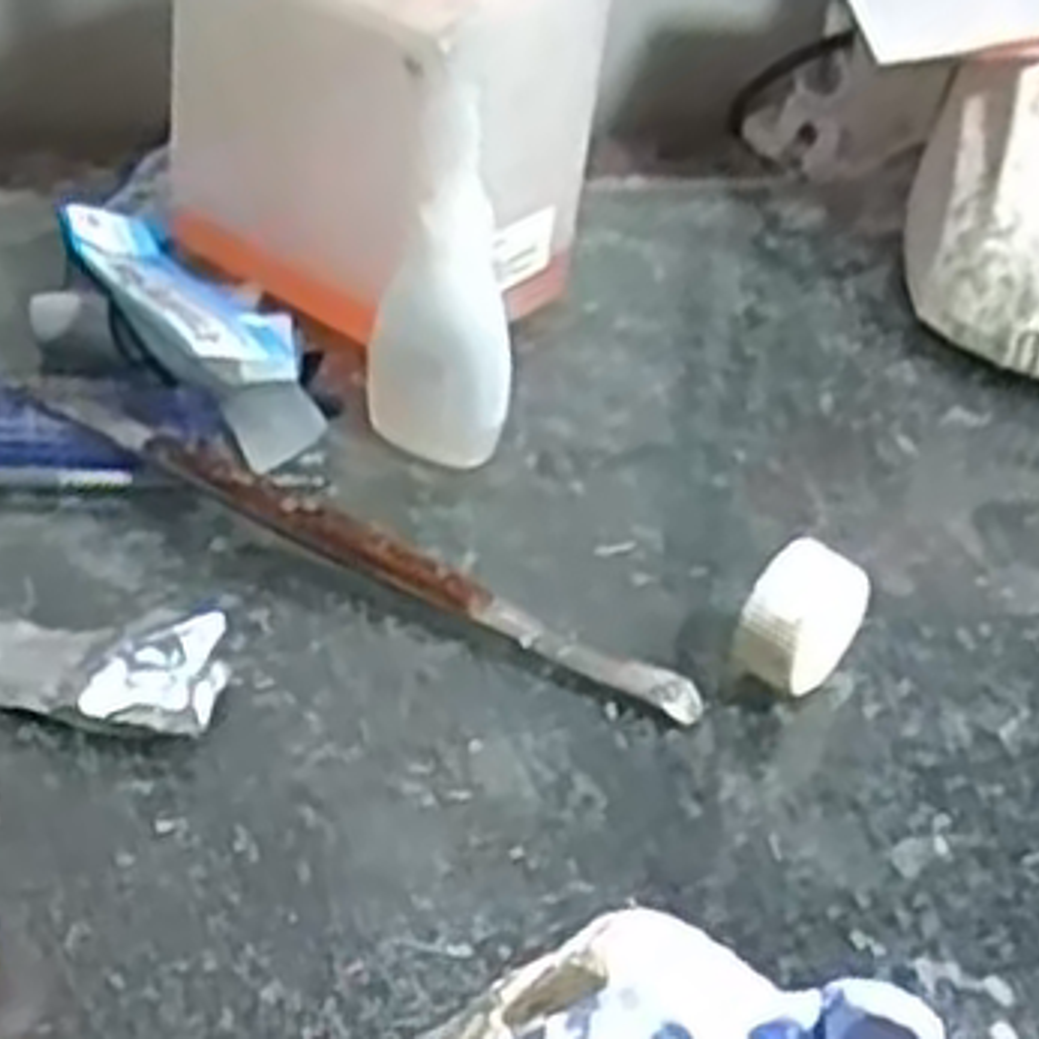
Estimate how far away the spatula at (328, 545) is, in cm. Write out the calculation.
Edges: (23, 381), (703, 712)
True size ≈ 16.2 cm
Apparent size = √((703 - 23)² + (712 - 381)²) = 756 px
Focal length ≈ 1940 px
Distance = focal length · true size / apparent size = 1940 · 16.2 / 756 = 41.6 cm
